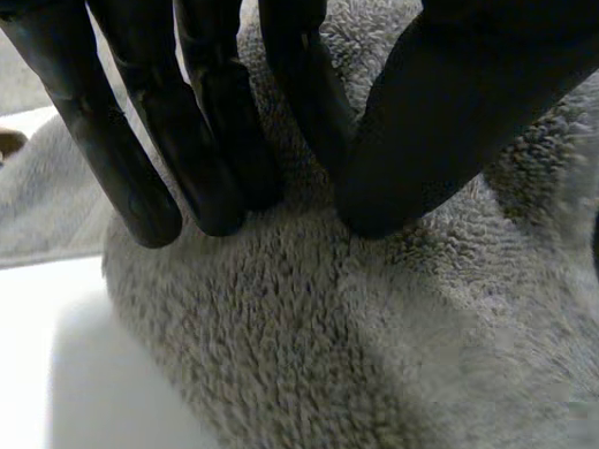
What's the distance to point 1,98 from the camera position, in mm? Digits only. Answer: 581
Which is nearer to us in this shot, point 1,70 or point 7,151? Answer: point 7,151
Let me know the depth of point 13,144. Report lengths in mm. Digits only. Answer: 333
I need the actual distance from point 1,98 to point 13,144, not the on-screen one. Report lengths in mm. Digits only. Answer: 323
